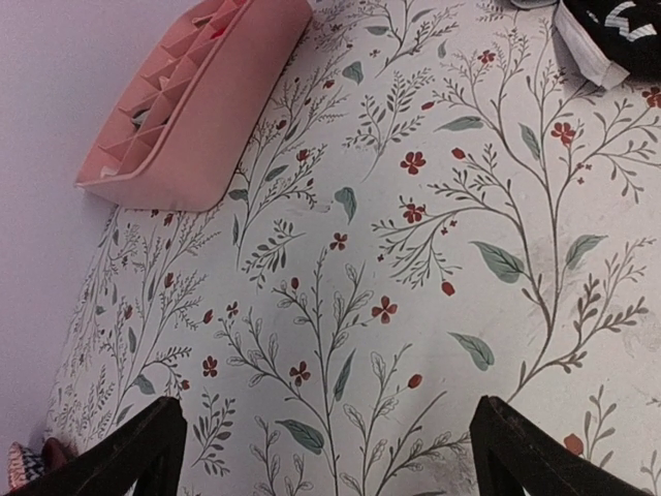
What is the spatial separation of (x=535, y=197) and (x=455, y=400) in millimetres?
111

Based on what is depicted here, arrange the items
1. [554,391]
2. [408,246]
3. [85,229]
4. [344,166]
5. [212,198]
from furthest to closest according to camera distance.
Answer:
[85,229] > [212,198] > [344,166] > [408,246] > [554,391]

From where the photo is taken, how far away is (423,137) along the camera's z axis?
0.706 feet

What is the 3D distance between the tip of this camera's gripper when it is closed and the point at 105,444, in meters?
0.06

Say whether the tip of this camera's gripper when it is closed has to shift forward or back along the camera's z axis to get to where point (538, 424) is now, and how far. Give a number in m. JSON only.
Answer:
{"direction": "forward", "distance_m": 0.029}

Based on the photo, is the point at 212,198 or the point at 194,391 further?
the point at 212,198

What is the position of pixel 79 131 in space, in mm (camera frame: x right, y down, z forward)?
(-340, -153, 384)

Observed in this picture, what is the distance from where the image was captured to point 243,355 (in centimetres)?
22.3

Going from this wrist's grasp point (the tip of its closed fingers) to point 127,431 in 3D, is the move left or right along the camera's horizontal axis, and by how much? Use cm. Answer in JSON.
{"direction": "left", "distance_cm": 4.9}

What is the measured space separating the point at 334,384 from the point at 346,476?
0.05 metres

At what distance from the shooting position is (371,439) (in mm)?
160

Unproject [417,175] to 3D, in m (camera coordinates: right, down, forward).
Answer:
(0.055, -0.042, 0.207)

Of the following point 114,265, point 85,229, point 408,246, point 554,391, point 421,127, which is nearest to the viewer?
point 554,391

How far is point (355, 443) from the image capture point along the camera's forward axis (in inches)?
6.40

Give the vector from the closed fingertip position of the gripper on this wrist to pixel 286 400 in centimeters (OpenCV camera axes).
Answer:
(-2.4, 4.1, 10.0)

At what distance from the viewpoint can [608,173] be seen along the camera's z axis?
0.14 metres

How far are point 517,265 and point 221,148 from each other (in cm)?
24.2

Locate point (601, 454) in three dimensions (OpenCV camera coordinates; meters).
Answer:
(0.119, 0.091, 0.101)

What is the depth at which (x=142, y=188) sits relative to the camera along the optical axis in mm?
271

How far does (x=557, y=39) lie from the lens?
0.19 m

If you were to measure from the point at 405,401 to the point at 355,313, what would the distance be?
5.6 cm

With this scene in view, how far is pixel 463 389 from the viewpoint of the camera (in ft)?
0.49

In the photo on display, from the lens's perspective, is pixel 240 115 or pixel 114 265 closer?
pixel 240 115

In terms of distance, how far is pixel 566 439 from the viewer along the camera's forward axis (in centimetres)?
11.3

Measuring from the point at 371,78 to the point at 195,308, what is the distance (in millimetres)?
234

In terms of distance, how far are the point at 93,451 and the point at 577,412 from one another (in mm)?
175

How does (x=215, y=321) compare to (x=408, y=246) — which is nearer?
(x=408, y=246)
